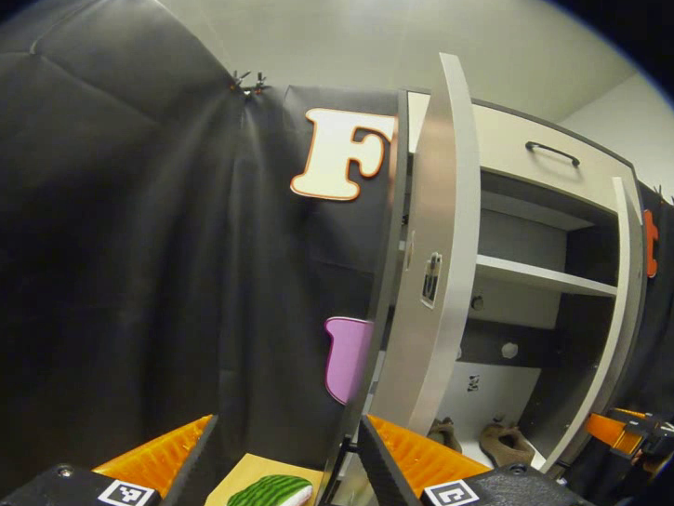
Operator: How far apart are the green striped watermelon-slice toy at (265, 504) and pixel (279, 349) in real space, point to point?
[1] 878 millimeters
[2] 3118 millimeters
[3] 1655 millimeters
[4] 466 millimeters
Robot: 4
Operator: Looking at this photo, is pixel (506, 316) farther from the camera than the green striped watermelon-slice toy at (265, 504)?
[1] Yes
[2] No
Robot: 1
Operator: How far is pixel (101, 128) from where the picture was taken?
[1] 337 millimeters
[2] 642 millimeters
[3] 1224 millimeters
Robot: 1
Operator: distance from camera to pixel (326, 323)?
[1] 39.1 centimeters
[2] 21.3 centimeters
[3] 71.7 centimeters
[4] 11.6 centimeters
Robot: 3
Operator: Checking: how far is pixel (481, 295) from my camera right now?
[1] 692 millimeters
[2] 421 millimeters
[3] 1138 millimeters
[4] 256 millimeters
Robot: 1
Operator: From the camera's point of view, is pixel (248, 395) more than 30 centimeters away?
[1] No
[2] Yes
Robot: 2
